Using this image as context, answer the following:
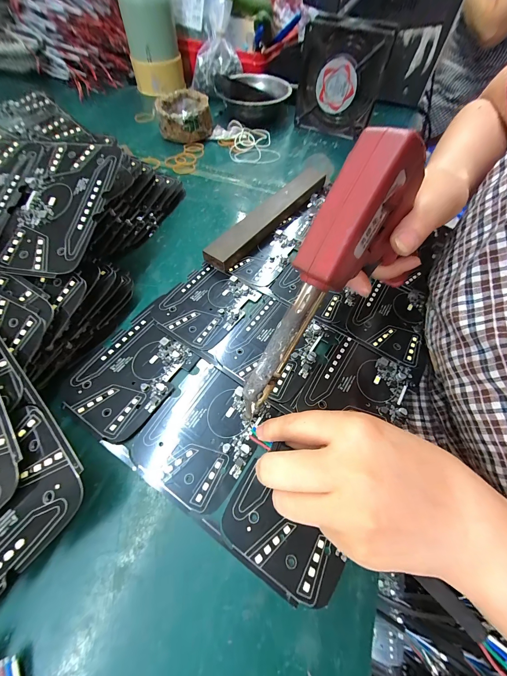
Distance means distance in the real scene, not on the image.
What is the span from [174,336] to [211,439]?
96mm

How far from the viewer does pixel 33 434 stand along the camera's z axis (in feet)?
0.514

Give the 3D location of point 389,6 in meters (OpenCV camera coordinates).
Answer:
(0.223, -0.544, 0.424)

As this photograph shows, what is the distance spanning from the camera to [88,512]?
0.544 ft

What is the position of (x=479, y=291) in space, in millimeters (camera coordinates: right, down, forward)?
(150, -31, 171)

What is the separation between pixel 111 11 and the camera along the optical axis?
433 millimetres

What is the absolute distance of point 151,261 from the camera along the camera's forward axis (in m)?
0.284

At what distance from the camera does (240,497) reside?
0.566 ft

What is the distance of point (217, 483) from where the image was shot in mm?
177

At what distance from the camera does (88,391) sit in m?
0.203

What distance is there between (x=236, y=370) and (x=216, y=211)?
0.731 feet

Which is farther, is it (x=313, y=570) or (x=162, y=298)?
(x=162, y=298)

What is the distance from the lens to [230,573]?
15.4 cm

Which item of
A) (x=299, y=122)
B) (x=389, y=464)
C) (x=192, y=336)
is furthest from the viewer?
(x=299, y=122)

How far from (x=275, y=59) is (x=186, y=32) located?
17.4 centimetres

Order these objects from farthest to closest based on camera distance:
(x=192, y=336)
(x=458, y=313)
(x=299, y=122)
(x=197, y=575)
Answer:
(x=299, y=122) > (x=192, y=336) > (x=458, y=313) > (x=197, y=575)

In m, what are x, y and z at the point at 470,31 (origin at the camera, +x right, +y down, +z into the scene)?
(0.733, -1.035, 0.870)

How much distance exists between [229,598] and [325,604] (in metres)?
0.055

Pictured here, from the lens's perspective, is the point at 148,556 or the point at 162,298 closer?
the point at 148,556

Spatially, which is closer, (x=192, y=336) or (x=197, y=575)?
(x=197, y=575)

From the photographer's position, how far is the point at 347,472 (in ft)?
0.386

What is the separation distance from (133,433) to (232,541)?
9.8cm

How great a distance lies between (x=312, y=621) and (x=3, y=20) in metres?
0.849
